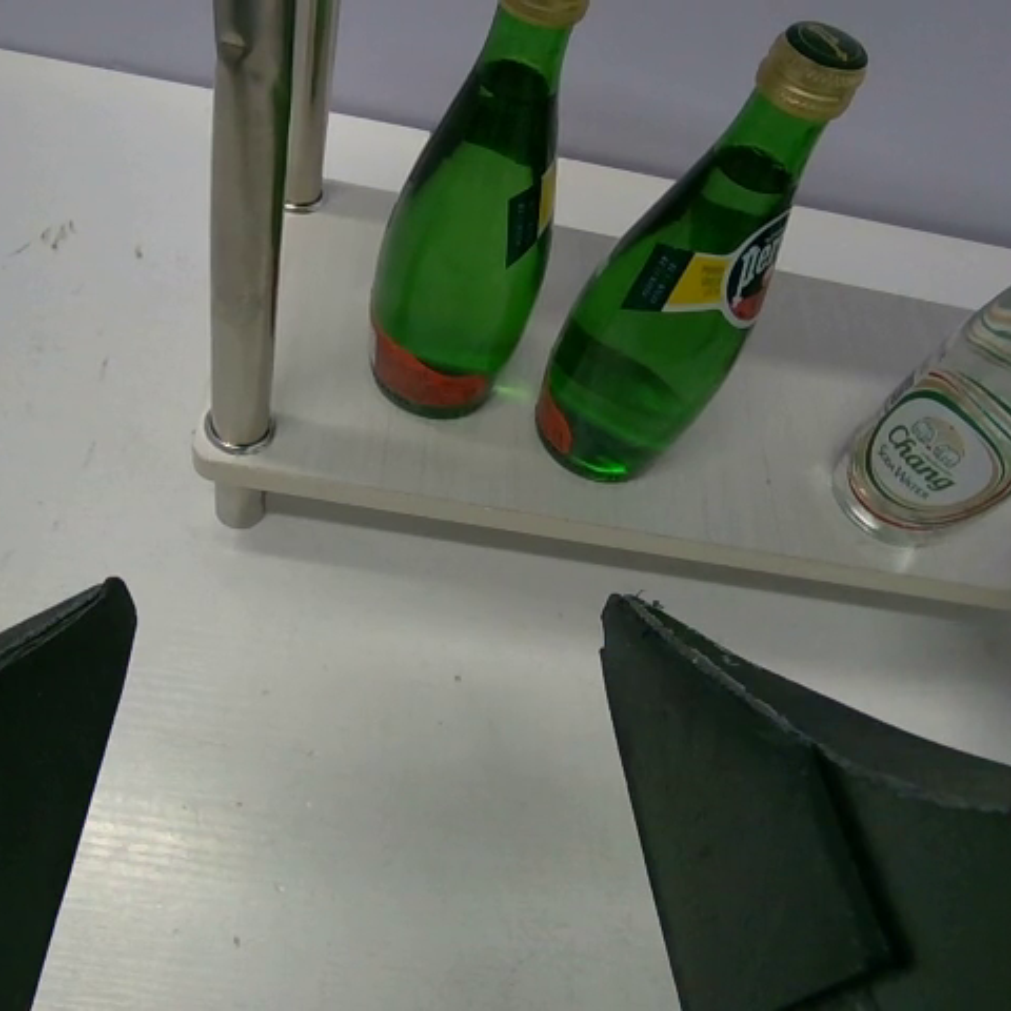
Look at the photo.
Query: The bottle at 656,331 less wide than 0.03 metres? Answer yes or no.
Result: no
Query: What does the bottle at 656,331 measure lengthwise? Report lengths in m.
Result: about 0.184 metres
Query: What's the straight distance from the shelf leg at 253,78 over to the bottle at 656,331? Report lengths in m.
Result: about 0.164 metres
